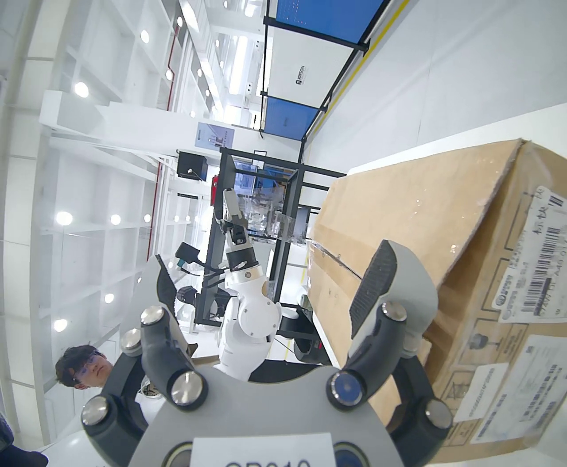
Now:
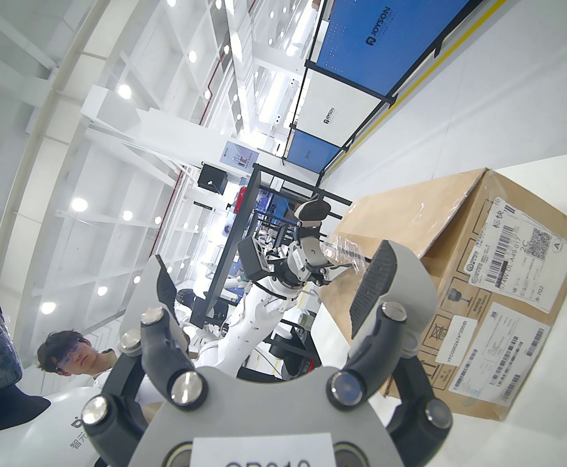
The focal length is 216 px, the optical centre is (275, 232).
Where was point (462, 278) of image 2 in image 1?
[489, 317]
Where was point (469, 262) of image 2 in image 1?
[499, 294]
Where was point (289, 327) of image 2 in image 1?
[293, 309]
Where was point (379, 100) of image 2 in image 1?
[351, 48]
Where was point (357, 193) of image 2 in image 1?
[342, 157]
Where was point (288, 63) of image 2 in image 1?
[249, 25]
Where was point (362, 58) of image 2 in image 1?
[327, 3]
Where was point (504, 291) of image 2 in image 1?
[544, 318]
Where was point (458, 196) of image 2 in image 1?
[480, 193]
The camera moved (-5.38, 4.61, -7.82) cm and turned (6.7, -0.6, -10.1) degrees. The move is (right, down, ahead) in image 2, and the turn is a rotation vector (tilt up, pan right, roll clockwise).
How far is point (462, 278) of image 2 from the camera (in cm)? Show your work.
Same point in image 1: (489, 317)
Lens distortion: too large to triangulate
Depth by eye ≈ 19.3 cm
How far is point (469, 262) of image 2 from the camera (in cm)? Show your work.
Same point in image 1: (499, 294)
Lens distortion: too large to triangulate
Depth by eye ≈ 19.1 cm
